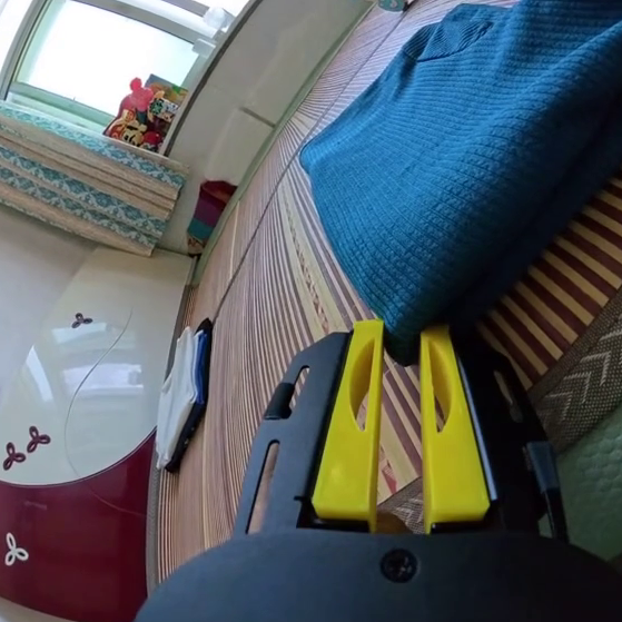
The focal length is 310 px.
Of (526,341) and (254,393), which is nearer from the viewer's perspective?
(526,341)

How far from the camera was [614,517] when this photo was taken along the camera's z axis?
0.311ft

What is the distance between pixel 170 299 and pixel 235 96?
167.4 cm

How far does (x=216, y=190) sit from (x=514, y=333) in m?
2.949

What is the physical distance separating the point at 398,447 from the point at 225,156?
2.793 meters

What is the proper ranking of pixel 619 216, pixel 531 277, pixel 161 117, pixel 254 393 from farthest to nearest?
pixel 161 117
pixel 254 393
pixel 531 277
pixel 619 216

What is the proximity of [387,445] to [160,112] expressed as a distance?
3107 millimetres

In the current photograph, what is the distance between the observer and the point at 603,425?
0.116 meters

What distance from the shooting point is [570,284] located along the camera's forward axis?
0.151m

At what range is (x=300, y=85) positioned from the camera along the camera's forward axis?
6.786ft

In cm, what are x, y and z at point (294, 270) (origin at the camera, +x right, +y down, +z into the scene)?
(-3.1, -7.2, 56.8)

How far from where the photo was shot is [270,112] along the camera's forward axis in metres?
2.231

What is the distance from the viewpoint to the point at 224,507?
57.2cm

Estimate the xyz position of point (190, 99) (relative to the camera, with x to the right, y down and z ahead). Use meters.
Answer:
(-1.059, -1.663, 2.162)

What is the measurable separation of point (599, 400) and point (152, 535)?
4.895ft

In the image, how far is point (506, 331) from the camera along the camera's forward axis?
0.614ft

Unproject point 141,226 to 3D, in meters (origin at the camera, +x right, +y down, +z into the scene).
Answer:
(-1.596, -0.767, 2.704)

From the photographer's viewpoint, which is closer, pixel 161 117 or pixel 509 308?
pixel 509 308

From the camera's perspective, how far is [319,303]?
439mm

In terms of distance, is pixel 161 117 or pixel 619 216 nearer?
pixel 619 216

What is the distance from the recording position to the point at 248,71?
6.606 ft

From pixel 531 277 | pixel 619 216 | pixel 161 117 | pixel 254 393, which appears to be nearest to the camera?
pixel 619 216

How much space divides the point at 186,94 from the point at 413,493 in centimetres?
296.6
